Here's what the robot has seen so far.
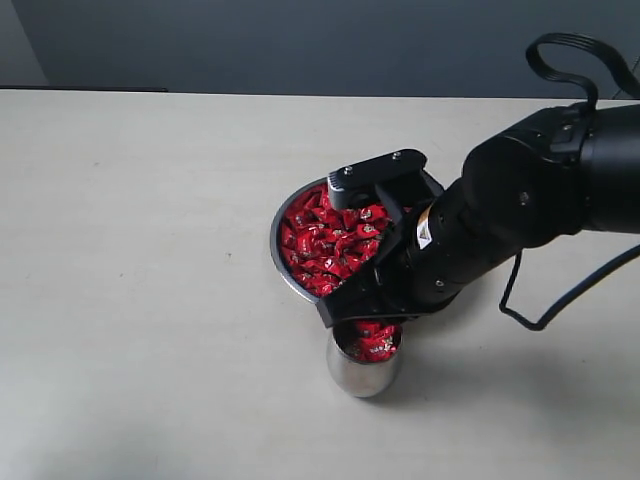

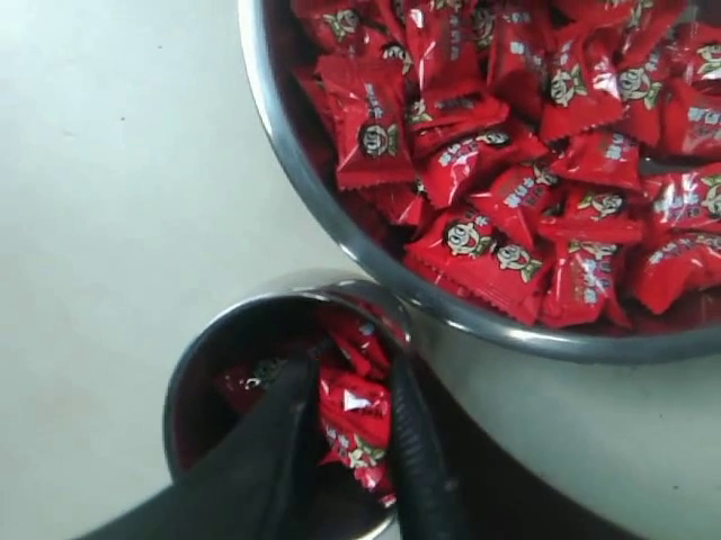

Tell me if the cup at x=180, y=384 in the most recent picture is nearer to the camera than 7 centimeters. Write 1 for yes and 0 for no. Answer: 0
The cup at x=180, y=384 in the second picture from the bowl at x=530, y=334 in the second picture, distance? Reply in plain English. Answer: roughly 10.2 centimeters
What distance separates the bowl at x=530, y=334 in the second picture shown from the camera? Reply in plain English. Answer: 17.1 centimeters, roughly.
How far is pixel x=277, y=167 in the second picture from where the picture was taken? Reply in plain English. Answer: Roughly 21.8 centimeters from the viewpoint.
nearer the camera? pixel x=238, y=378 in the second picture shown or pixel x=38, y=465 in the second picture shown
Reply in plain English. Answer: That would be pixel x=238, y=378 in the second picture shown.
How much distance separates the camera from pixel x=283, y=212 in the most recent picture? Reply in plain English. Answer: 21.8 centimeters from the camera.
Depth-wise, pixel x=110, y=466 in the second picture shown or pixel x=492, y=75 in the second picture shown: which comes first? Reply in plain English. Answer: That would be pixel x=492, y=75 in the second picture shown.
